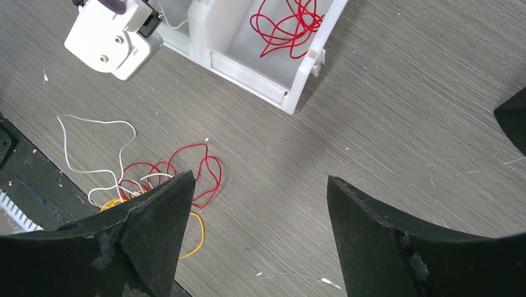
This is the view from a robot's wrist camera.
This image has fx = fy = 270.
So is the white three-compartment tray at x=216, y=39 left of the fingers, or right of them?
Answer: Left
How much more forward travel do the fingers need to be level with the white three-compartment tray at x=216, y=39? No need to be exact.
Answer: 19 cm
